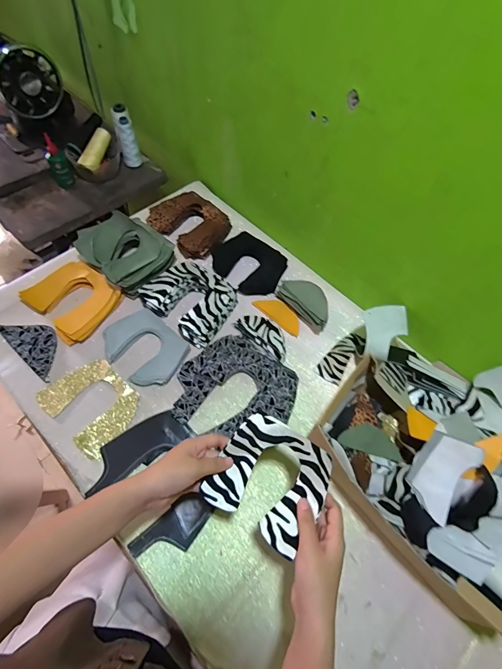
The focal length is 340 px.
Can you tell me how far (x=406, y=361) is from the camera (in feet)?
2.020

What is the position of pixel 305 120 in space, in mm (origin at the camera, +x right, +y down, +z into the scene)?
(88, -347, 551)

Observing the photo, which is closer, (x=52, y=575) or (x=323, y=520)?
(x=52, y=575)

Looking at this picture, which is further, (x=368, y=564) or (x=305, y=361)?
(x=305, y=361)

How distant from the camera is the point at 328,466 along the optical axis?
40.6cm

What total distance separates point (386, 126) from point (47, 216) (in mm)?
703

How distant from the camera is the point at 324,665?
31.8 cm

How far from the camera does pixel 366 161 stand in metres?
0.522

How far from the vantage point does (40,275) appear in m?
0.682

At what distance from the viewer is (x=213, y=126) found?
722mm

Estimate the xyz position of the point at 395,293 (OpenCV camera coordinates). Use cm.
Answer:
(26.4, -7.5, 62.1)

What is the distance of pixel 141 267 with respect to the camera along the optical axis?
0.661 m

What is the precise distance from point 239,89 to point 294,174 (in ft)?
0.592

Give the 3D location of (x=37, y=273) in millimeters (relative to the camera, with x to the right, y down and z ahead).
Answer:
(-433, -123, 687)

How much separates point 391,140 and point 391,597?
641 millimetres

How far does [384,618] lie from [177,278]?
0.631 meters

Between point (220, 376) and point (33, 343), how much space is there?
349 mm

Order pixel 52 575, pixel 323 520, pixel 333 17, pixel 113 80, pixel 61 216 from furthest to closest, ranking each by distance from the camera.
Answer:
pixel 113 80 > pixel 61 216 > pixel 333 17 > pixel 323 520 > pixel 52 575

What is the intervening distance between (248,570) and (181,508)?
5.12 inches

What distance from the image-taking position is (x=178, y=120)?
80.7 cm

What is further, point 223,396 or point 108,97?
point 108,97

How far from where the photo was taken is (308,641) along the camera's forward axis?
1.077ft

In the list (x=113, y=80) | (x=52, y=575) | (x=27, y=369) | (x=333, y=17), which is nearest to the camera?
(x=52, y=575)
